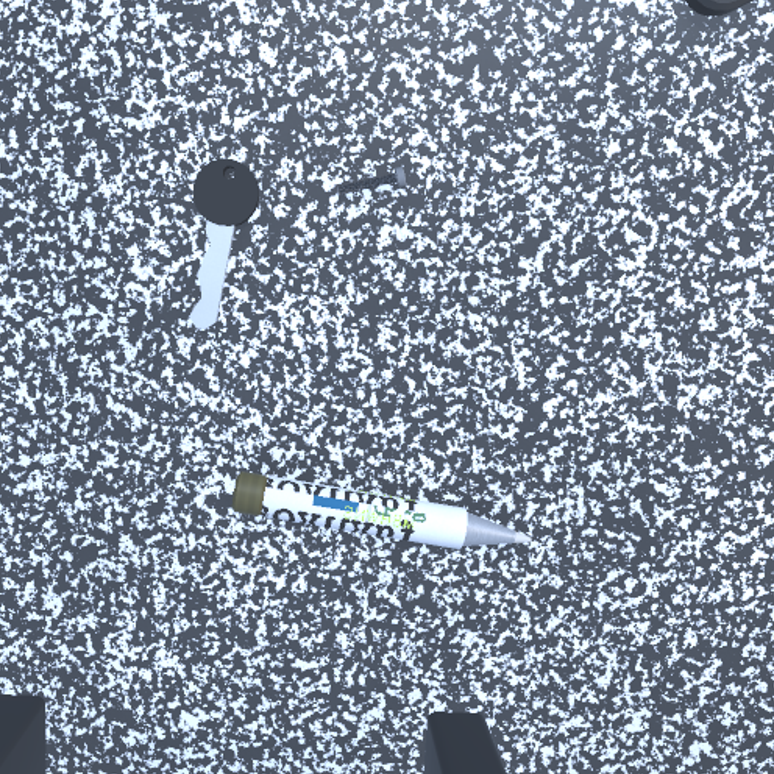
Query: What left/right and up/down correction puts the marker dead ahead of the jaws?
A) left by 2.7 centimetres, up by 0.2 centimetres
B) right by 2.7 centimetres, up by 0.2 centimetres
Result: B
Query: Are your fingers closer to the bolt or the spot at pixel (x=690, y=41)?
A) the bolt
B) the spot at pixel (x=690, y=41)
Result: A
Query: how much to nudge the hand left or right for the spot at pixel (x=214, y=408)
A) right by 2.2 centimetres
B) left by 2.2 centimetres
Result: B
